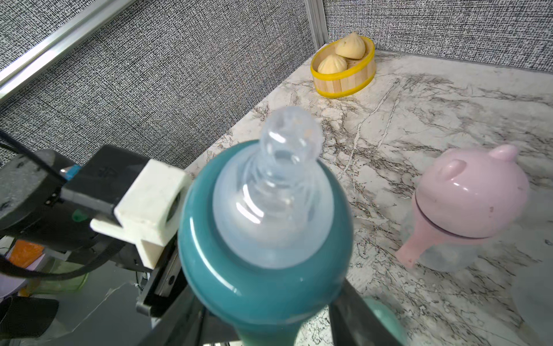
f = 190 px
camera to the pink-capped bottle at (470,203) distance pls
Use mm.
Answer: 149 mm.
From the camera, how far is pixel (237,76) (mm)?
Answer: 678 mm.
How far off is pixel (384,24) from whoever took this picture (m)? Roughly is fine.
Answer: 0.53 m.
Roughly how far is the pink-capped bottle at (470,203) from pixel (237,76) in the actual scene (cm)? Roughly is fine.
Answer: 67 cm.
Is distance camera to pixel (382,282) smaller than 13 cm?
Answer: Nope.
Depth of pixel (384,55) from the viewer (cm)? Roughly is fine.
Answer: 56 cm.
